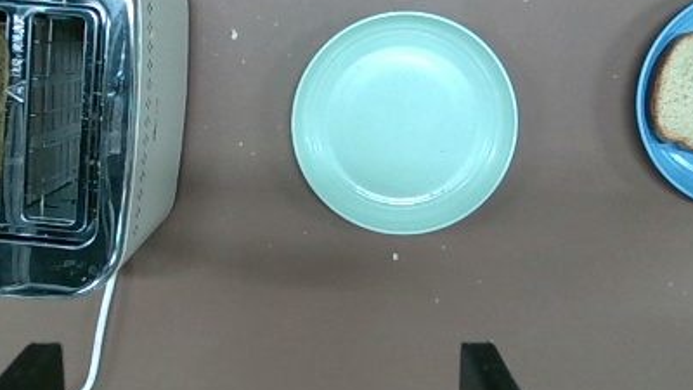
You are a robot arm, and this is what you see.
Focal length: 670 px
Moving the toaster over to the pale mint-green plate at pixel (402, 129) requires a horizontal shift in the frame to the right.
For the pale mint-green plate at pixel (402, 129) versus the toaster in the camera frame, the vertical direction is down.
